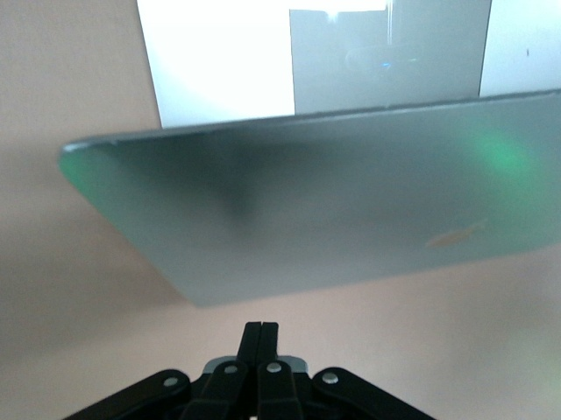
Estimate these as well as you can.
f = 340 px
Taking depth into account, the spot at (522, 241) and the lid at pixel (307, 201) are 0.21 m apart.
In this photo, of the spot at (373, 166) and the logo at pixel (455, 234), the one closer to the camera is the spot at (373, 166).
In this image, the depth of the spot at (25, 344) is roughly 0.25 m.
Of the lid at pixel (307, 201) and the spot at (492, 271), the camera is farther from the spot at (492, 271).
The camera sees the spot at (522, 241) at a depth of 0.30 m.
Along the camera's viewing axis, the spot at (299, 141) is 0.19 m out.
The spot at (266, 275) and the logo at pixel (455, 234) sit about 0.16 m from each other.
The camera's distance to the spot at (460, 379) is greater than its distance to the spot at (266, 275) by 0.10 m.
